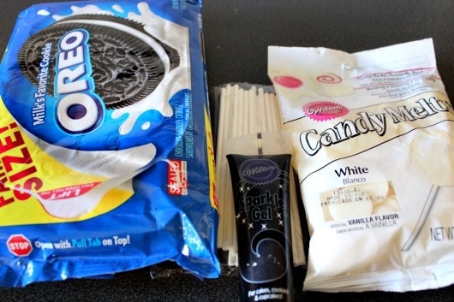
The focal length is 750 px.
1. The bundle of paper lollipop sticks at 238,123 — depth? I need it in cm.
Its depth is about 65.6 centimetres.
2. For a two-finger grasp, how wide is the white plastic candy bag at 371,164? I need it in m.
I'd say 0.126 metres.
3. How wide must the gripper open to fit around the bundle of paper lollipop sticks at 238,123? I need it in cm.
It's about 7.1 centimetres across.
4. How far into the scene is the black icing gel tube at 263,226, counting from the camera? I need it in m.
Looks like 0.569 metres.
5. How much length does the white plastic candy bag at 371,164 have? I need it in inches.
I make the white plastic candy bag at 371,164 about 7.7 inches.
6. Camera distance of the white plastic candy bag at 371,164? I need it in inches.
Approximately 23.4 inches.
